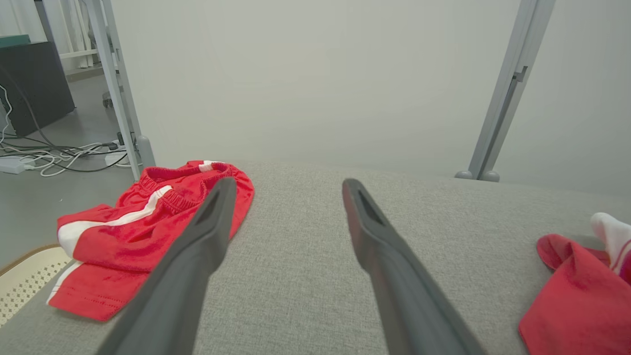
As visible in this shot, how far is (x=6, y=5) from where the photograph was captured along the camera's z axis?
1896 millimetres

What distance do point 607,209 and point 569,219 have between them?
0.286 feet

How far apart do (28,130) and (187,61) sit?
1.377 metres

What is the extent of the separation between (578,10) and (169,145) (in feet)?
3.412

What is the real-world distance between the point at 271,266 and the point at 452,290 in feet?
0.530

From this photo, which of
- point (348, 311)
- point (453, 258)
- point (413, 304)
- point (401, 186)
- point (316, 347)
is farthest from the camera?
point (401, 186)

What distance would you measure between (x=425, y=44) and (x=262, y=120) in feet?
1.401

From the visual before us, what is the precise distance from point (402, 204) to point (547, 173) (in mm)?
575

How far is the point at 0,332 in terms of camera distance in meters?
0.209

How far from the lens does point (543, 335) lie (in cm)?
20.5

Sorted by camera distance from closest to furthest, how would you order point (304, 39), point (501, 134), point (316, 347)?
1. point (316, 347)
2. point (304, 39)
3. point (501, 134)

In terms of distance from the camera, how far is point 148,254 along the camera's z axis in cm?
25.5

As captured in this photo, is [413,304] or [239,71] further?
[239,71]

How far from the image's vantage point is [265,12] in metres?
0.617

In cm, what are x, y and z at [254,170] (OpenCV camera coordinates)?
(-9.9, -1.1, 45.2)

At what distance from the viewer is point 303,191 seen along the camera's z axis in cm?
38.9

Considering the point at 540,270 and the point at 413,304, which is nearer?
the point at 413,304

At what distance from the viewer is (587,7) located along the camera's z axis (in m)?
0.530

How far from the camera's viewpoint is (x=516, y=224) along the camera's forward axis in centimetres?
33.8

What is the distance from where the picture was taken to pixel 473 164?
2.359 feet

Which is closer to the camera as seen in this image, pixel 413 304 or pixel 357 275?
pixel 413 304

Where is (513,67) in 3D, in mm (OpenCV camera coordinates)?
(422, -235, 603)

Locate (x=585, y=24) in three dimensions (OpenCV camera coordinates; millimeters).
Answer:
(536, -302, 545)
